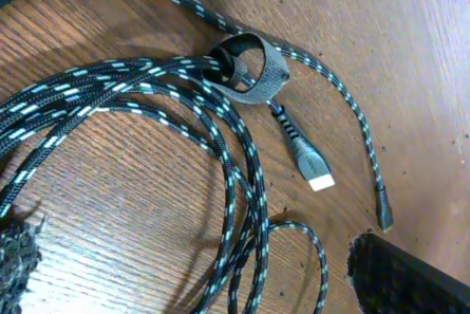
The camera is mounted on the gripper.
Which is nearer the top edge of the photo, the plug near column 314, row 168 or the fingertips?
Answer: the plug near column 314, row 168
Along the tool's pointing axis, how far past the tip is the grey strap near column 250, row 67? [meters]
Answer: 0.064 meters
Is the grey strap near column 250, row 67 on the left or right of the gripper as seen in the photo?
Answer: right
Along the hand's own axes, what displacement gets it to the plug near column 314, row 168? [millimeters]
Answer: 59 millimeters right, 22 millimeters down, 75 millimeters forward
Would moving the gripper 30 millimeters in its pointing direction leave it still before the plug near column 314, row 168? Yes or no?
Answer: yes
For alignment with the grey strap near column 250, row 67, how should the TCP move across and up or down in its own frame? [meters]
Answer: 0.022 meters right, 0.033 meters up
